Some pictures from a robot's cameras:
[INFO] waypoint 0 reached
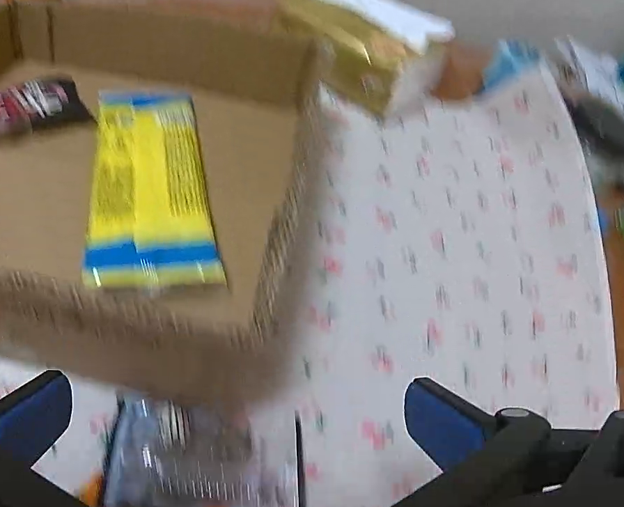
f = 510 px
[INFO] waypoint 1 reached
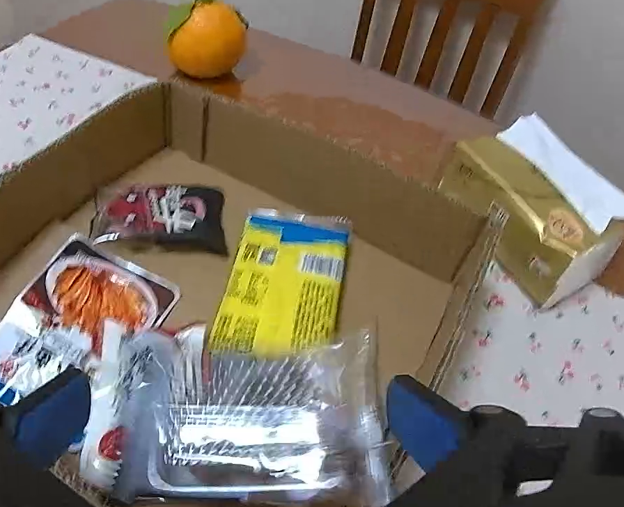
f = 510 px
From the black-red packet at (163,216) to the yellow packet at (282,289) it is 9 centimetres.
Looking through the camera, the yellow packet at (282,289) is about 29 centimetres away.
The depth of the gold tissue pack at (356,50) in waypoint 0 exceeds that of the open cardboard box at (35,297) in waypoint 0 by 22 centimetres.
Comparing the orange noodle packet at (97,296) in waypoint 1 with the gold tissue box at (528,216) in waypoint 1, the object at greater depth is the gold tissue box.
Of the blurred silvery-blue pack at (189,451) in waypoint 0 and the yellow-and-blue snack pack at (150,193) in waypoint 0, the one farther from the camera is the yellow-and-blue snack pack.
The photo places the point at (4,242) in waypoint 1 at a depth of 27 centimetres.
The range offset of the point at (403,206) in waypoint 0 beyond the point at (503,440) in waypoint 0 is 29 centimetres.
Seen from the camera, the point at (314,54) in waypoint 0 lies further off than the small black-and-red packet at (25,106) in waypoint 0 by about 5 centimetres.
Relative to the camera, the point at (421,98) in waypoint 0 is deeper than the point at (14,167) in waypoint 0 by 18 centimetres.
